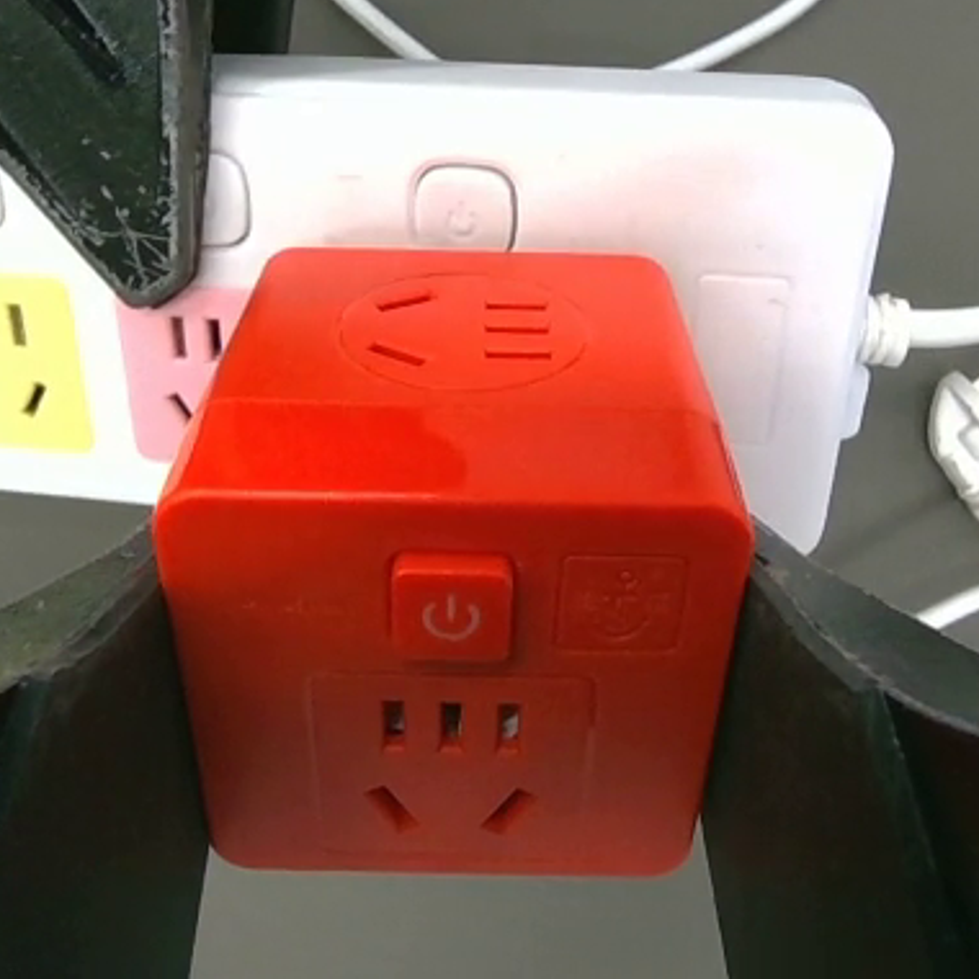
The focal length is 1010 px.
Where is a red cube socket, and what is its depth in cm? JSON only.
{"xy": [454, 539], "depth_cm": 9.8}
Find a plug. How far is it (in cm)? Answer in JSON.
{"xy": [969, 431], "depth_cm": 36.2}
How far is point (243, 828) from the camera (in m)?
0.12
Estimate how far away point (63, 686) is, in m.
0.08
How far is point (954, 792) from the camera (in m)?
0.06
